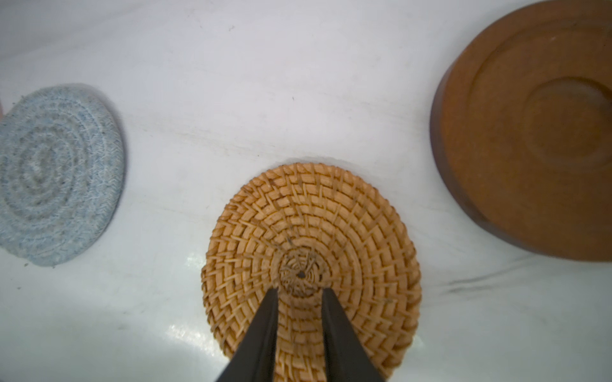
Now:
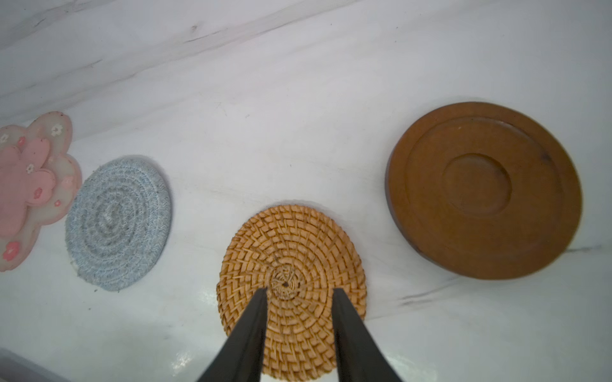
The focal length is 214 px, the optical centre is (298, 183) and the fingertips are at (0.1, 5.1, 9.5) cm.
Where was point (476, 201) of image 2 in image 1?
[569, 149]
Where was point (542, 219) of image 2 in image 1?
out of view
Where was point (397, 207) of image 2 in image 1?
[453, 156]
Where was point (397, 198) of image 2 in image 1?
[454, 143]
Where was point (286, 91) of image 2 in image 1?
out of view
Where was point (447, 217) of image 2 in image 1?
[525, 171]
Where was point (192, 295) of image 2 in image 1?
[155, 273]
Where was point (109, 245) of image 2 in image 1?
[38, 205]
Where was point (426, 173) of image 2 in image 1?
[497, 105]
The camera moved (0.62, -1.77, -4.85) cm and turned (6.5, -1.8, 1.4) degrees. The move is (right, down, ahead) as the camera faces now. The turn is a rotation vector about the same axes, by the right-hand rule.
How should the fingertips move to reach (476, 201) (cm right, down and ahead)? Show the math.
Same point in image 1: (569, 149)
Lens distortion: small
With the camera's turn undone = (569, 149) rotated by (-6.5, 1.8, -1.4) degrees = (583, 166)
Parallax in x = 583 - 476 = 107 px
Pixels from centre = 583 - 298 = 285 px
Depth = (focal length · move right - pixels from centre · move ahead) / parallax = (214 · 0.62 - 285 · (-4.85)) / 107 = (132.68 - (-1382.25)) / 107 = 1514.93 / 107 = 14.2 cm
Right of the camera = (x - centre x) · depth / focal length = (476 - 298) · 14.2 / 214 = 11.8 cm
Down from the camera = (y - centre y) · depth / focal length = (201 - 183) · 14.2 / 214 = 1.2 cm
Offset = (right, down, depth) - fingertips = (11.8, 1.2, 14.2) - (0.1, 5.1, 9.5) = (11.7, -3.9, 4.7) cm
Between the fingers? no
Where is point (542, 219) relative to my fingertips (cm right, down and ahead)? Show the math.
Same point in image 1: out of view, so can't triangulate
Estimated depth ≈ 13.0 cm
Right of the camera = (x - centre x) · depth / focal length = (542 - 298) · 13.0 / 214 = 14.8 cm
Down from the camera = (y - centre y) · depth / focal length = (219 - 183) · 13.0 / 214 = 2.2 cm
Offset = (right, down, depth) - fingertips = (14.8, 2.2, 13.0) - (0.1, 5.1, 9.5) = (14.7, -2.9, 3.5) cm
Between the fingers? no
